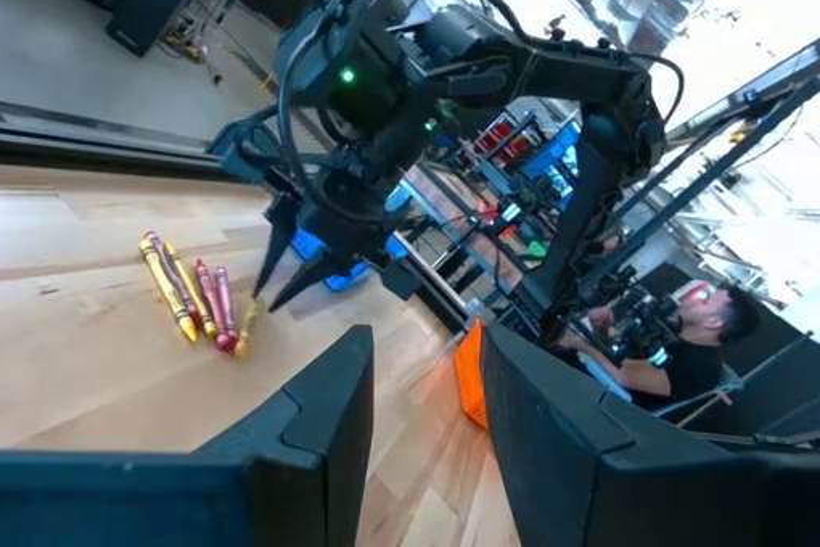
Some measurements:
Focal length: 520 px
Operator: How far back from the lens is the yellow crayon located at 148,250?
a) 79 cm b) 38 cm
Robot: b
Operator: What's the forward offset of the red crayon located at 227,337 from the fingertips along the tool axis?
a) 23 cm b) 60 cm c) 37 cm
Robot: a
Operator: Sideways distance, fingertips to the red crayon located at 227,337?
a) right 12 cm b) left 12 cm
Robot: b
Operator: side-to-side offset of the yellow crayon located at 148,250 from fingertips
a) left 18 cm b) right 18 cm
Robot: a
